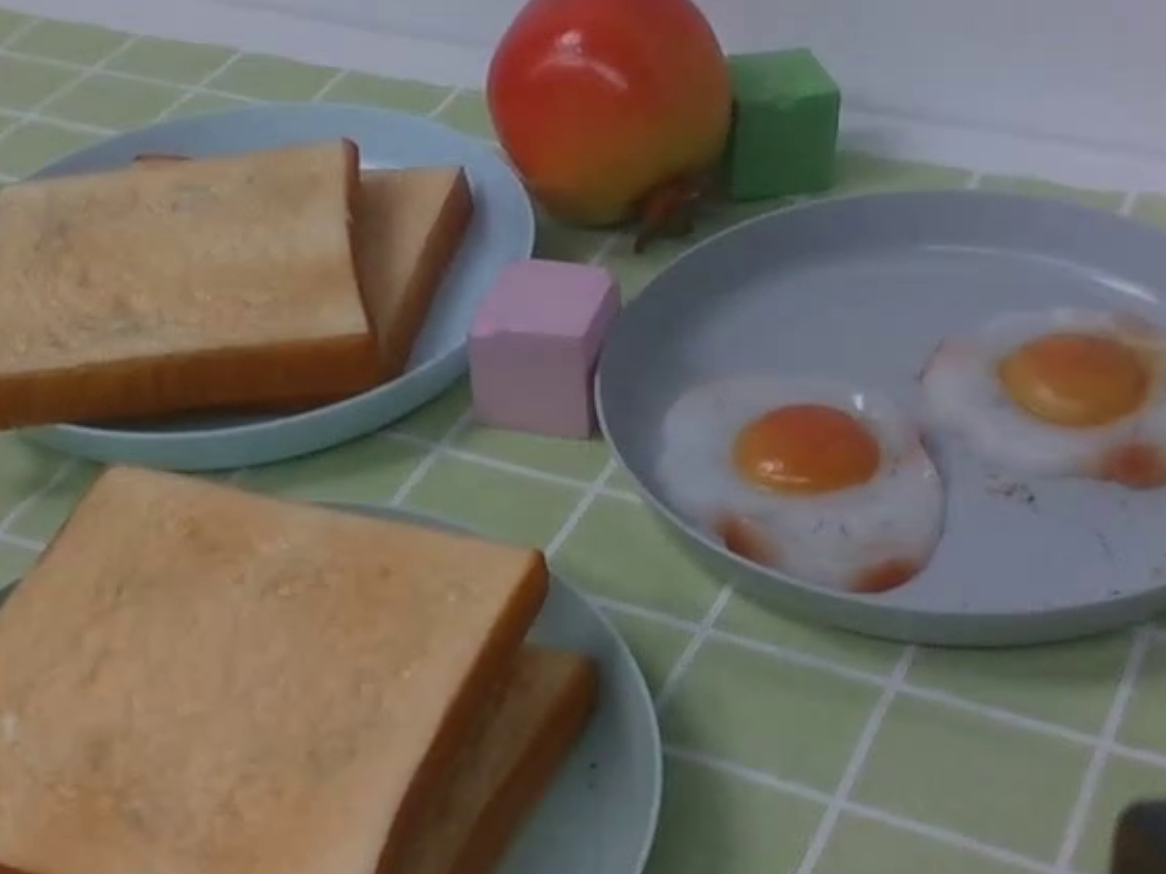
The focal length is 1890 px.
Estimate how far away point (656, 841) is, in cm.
41.3
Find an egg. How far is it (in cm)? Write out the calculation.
Pixel: (791, 453)
Opposite edges: (660, 441), (943, 512)
Size in pixels = √((943 - 660)² + (512 - 441)²) = 292 px
Real size ≈ 7.7 cm
Distance = focal length × real size / size in pixels = 1890 × 7.7 / 292 = 49.8 cm
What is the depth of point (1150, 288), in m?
0.542
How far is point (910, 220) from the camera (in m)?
0.571
